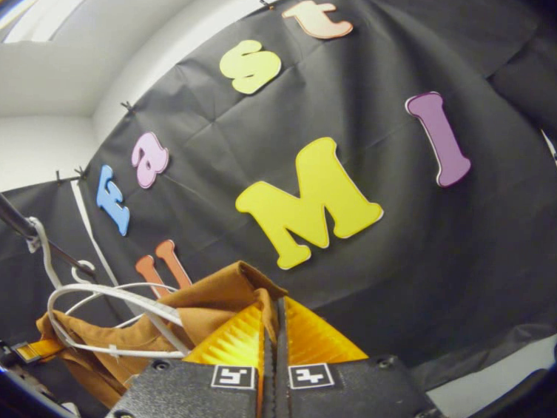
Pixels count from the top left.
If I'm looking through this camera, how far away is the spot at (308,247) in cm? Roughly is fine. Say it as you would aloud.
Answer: sixty-eight centimetres
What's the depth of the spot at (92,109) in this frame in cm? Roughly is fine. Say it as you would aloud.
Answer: one hundred sixty-five centimetres
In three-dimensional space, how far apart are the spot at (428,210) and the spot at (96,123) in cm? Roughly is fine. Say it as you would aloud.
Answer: two hundred fifty-three centimetres
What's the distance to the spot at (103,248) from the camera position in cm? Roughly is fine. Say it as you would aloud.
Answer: one hundred two centimetres
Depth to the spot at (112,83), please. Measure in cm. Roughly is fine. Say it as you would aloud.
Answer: one hundred forty-eight centimetres
